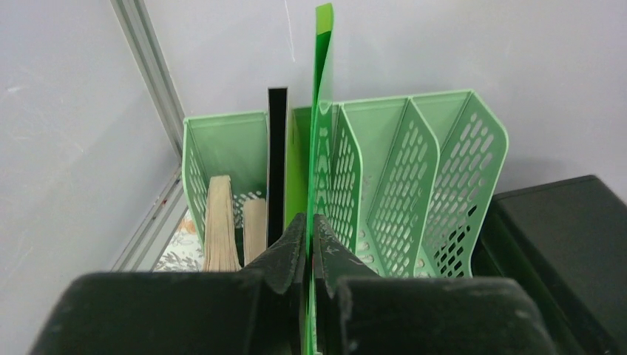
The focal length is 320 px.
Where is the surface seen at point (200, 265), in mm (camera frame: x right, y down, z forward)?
(-183, 136, 506)

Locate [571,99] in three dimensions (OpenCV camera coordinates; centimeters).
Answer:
(34.1, -10.8, 41.9)

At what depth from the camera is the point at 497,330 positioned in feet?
0.099

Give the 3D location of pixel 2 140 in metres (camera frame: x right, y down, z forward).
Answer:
(-0.332, -0.043, 0.335)

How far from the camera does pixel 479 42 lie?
0.392m

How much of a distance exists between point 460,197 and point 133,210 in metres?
0.538

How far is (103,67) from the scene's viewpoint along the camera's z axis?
17.31 inches

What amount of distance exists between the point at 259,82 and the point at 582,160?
52.0cm

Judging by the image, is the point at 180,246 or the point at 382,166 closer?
the point at 382,166

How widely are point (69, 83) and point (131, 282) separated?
1.576 feet

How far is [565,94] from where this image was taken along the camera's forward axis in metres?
0.415

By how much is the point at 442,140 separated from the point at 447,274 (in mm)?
201

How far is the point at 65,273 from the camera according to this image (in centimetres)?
44.7

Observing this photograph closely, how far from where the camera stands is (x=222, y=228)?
0.323 m

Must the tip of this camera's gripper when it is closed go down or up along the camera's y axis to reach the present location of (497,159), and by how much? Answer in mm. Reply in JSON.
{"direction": "up", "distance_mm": 42}

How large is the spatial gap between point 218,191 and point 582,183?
455mm

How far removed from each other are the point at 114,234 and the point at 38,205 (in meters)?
0.153

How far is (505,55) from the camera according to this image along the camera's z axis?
397 mm

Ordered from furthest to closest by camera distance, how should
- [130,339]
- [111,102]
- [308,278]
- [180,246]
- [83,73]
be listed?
1. [180,246]
2. [111,102]
3. [83,73]
4. [308,278]
5. [130,339]

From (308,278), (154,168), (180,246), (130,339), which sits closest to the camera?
(130,339)

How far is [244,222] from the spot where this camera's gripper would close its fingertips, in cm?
19.7

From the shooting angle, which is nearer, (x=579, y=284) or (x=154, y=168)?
(x=579, y=284)

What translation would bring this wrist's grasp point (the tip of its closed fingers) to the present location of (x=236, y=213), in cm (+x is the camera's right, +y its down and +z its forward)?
(-8.7, 1.8, 21.5)

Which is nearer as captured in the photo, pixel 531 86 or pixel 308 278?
pixel 308 278

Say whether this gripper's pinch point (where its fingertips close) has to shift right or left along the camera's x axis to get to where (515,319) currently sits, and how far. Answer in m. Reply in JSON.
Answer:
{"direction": "right", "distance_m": 0.022}

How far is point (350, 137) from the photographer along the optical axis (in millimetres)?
328

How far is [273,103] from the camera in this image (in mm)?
280
